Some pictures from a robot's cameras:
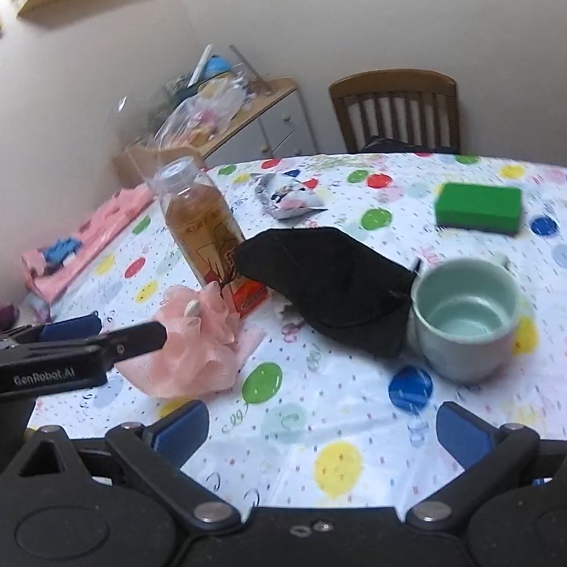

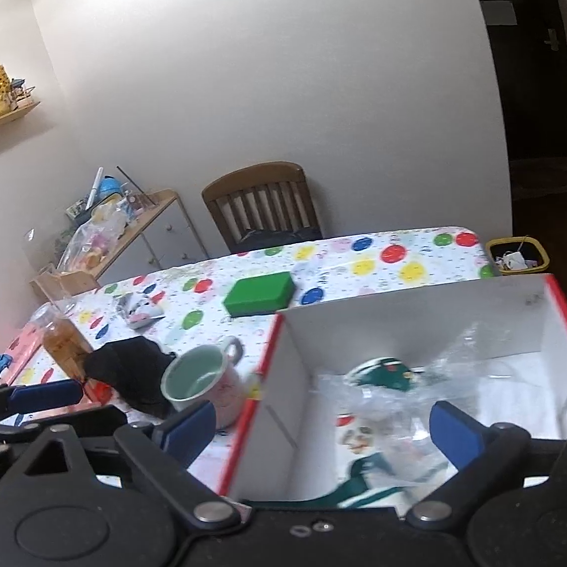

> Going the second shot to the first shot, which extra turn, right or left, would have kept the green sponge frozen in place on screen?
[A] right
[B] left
[A] right
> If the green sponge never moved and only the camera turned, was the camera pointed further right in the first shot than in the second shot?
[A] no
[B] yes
[A] no
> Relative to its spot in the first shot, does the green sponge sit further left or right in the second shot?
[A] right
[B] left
[B] left
